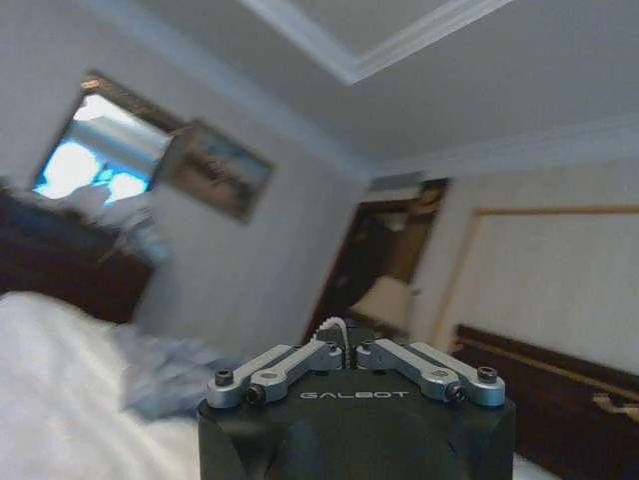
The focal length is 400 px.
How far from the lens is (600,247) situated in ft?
6.44

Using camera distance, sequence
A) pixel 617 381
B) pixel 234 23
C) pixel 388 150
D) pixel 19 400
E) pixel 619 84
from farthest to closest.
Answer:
pixel 388 150 > pixel 234 23 > pixel 619 84 > pixel 617 381 > pixel 19 400

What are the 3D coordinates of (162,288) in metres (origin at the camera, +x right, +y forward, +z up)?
(-1.308, 3.221, -0.354)

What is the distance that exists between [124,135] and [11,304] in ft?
7.40

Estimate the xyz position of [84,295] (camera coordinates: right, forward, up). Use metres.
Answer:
(-1.530, 2.519, -0.323)

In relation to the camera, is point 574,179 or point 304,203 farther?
point 304,203

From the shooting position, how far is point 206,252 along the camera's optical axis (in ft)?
11.11

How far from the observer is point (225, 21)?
272.3cm

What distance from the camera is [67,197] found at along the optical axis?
102.59 inches

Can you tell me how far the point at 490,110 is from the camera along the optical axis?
251.1cm

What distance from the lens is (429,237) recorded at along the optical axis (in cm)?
299.4

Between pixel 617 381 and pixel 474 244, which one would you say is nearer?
pixel 617 381

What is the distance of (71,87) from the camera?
9.285 ft

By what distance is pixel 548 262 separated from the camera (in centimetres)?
215.0

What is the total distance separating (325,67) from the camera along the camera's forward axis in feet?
9.08

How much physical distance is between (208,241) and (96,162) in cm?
102.9

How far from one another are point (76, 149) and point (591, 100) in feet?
10.89

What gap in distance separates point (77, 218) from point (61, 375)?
2.03 meters

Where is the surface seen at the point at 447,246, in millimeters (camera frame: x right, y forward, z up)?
(900, 2806, -8)

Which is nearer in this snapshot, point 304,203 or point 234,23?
point 234,23

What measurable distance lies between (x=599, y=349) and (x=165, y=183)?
3057 mm

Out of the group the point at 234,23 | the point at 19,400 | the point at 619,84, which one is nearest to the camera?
the point at 19,400

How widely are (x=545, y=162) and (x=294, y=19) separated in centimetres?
185.0
